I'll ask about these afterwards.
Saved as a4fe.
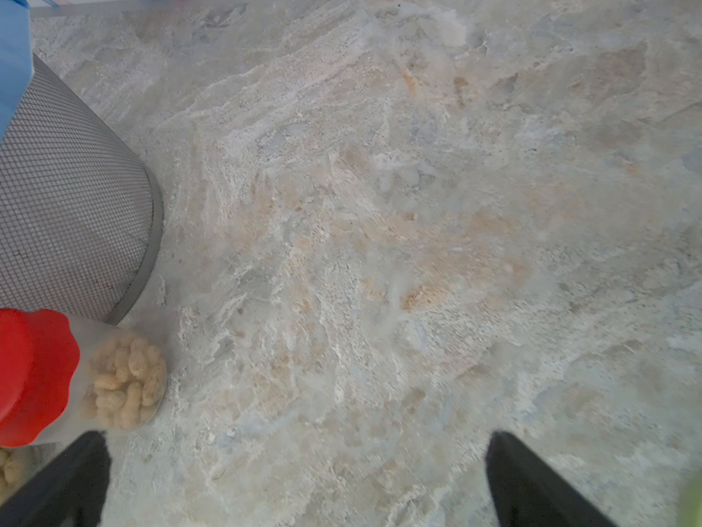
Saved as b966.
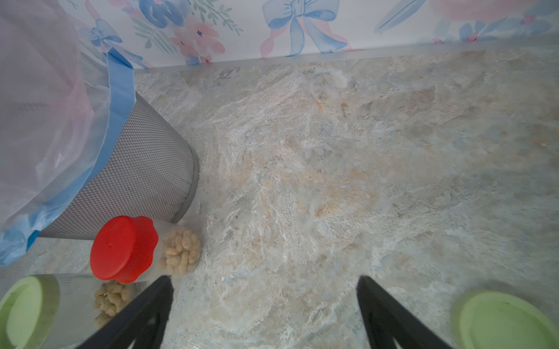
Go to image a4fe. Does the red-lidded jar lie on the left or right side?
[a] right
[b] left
b
